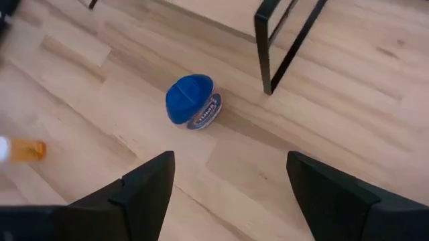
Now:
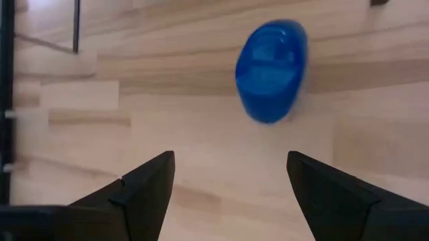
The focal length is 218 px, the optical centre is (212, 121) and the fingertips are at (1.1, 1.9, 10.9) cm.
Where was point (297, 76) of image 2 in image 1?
[193, 108]
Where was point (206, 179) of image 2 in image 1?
[134, 141]
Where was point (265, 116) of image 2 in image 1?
[175, 119]
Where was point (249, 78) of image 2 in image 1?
[171, 96]
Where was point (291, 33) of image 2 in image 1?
[200, 87]
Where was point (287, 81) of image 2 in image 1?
[188, 107]
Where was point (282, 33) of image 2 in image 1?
[196, 84]
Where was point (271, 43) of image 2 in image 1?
[188, 85]
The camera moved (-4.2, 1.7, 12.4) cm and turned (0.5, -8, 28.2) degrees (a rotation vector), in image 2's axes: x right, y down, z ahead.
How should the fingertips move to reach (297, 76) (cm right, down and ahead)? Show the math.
Same point in image 1: (193, 108)
Lens distortion: small
With the camera's turn undone = (193, 108) rotated by (-0.5, 8, -28.2) degrees = (219, 113)
Parallax in x = 219 − 297 = -78 px
Pixels from centre = 219 − 212 = 7 px
Depth = (focal length × move right − pixels from centre × move ahead) / parallax = (218 × (-4.2) − 7 × 12.4) / (-78) = (-915.6 − 86.8) / (-78) = -1002.4 / (-78) = 12.9 cm
Right of the camera = (x − centre x) × depth / focal length = (297 − 212) × 12.9 / 218 = 5.0 cm
Down from the camera = (y − centre y) × depth / focal length = (76 − 121) × 12.9 / 218 = -2.7 cm
From the fingertips = (right, down, depth) − fingertips = (5.0, -2.7, 12.9) − (1.1, 1.9, 10.9) = (3.9, -4.6, 2.0) cm
Between the fingers? no
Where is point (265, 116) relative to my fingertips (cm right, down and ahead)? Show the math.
Same point in image 1: (175, 119)
Lens distortion: small
With the camera's turn undone = (175, 119) rotated by (-0.5, 8, -28.2) degrees = (208, 131)
Parallax in x = 208 − 265 = -57 px
Pixels from centre = 208 − 212 = -4 px
Depth = (focal length × move right − pixels from centre × move ahead) / parallax = (218 × (-4.2) − (-4) × 12.4) / (-57) = (-915.6 − (-49.6)) / (-57) = -866 / (-57) = 15.2 cm
Right of the camera = (x − centre x) × depth / focal length = (265 − 212) × 15.2 / 218 = 3.7 cm
Down from the camera = (y − centre y) × depth / focal length = (116 − 121) × 15.2 / 218 = -0.3 cm
From the fingertips = (right, down, depth) − fingertips = (3.7, -0.3, 15.2) − (1.1, 1.9, 10.9) = (2.6, -2.2, 4.3) cm
Between the fingers? no
